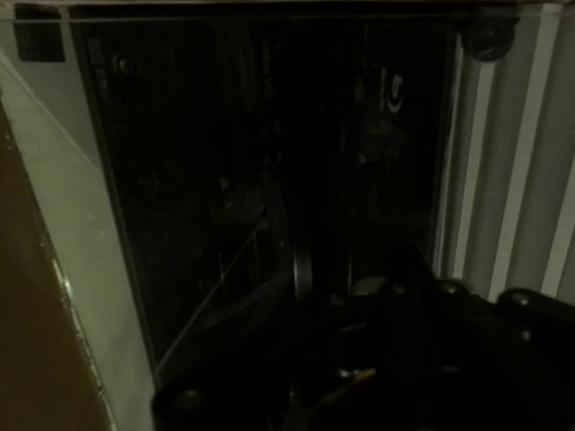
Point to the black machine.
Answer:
(306, 149)

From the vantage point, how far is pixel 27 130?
11.79 inches

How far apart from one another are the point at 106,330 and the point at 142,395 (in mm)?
73

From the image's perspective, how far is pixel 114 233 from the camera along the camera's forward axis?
34.7cm

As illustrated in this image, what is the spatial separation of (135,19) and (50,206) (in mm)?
157

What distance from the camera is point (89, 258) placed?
13.26 inches

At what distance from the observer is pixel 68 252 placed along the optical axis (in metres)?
0.33

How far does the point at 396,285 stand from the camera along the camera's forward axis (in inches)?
4.97

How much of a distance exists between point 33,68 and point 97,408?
25.2 centimetres

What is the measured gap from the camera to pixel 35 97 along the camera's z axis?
29.7 cm

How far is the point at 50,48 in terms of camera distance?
11.19 inches

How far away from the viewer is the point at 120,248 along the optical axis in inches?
13.89

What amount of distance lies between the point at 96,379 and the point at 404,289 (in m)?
0.31

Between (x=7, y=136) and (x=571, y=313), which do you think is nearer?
(x=571, y=313)

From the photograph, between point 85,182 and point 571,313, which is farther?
point 85,182

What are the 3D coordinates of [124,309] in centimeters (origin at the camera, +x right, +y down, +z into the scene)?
(-12.9, 7.5, 36.1)

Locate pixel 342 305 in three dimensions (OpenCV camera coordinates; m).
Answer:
(0.015, 0.024, 0.117)
